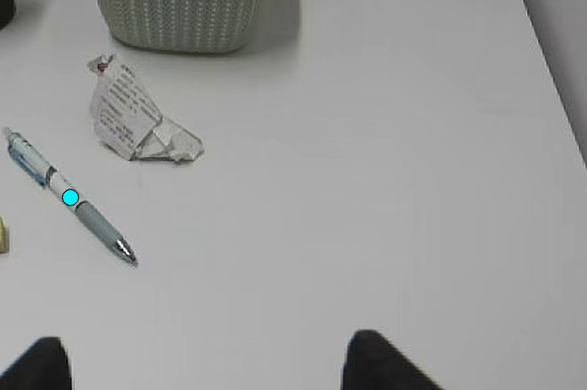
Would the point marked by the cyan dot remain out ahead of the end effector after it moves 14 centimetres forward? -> Yes.
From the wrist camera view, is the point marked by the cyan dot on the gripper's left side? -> Yes.
